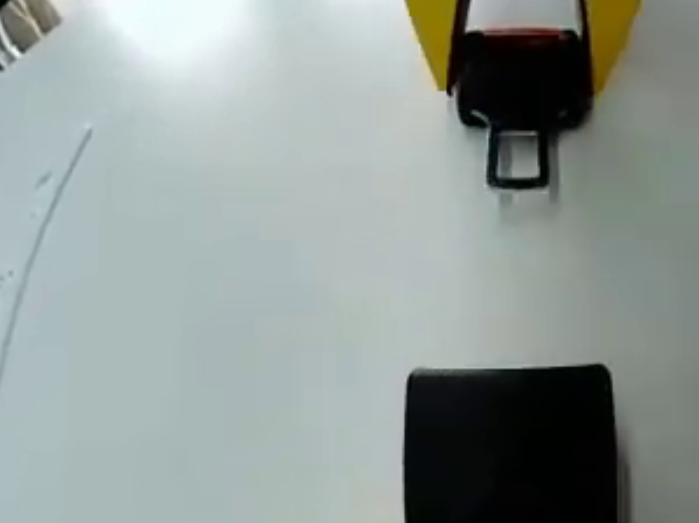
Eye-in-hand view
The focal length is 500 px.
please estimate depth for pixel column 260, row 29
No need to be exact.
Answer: 30cm.
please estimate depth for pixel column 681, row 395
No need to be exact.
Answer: 11cm.
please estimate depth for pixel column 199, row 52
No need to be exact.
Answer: 31cm.
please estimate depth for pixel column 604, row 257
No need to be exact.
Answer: 14cm.
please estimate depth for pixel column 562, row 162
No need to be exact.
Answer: 17cm.
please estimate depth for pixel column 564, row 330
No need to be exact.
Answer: 14cm.
